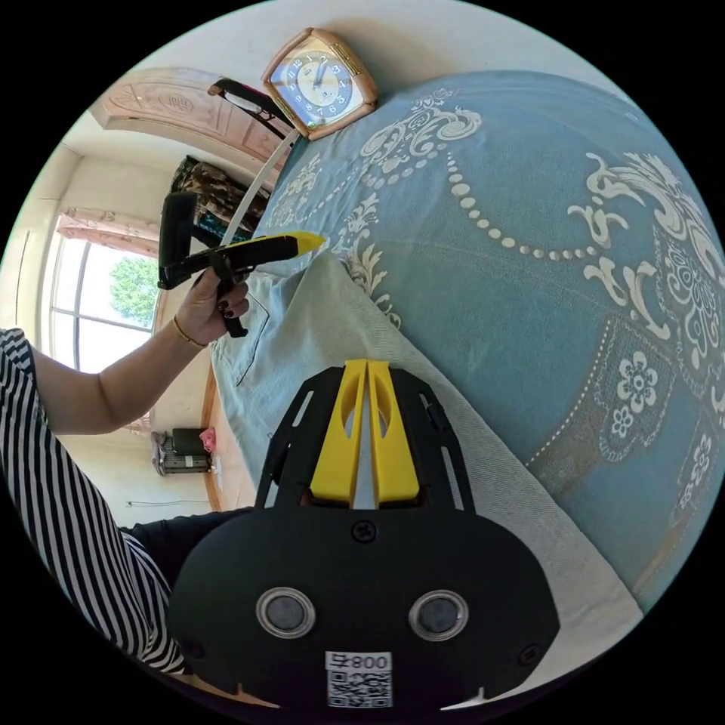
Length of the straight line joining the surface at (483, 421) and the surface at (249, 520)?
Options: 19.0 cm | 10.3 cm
10.3 cm
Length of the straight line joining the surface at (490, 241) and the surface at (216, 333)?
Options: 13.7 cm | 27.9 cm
27.9 cm
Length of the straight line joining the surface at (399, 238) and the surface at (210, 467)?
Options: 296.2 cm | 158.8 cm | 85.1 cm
296.2 cm
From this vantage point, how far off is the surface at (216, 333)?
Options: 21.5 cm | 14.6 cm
21.5 cm
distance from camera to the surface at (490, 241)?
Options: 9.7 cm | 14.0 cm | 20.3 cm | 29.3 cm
9.7 cm
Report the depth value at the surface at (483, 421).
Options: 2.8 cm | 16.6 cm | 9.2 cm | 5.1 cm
9.2 cm
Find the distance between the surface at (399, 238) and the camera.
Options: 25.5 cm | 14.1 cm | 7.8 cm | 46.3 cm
14.1 cm
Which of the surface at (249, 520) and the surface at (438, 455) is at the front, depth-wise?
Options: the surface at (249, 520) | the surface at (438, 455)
the surface at (249, 520)
